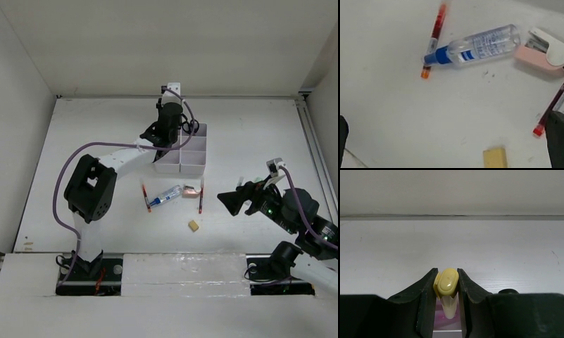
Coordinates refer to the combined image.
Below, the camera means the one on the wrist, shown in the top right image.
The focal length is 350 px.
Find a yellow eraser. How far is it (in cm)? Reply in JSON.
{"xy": [495, 164], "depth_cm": 36.8}
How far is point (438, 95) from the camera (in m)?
0.454
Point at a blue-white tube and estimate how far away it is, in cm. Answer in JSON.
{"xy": [478, 47], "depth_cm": 41.5}
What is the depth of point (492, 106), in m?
0.406
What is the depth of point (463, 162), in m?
0.400
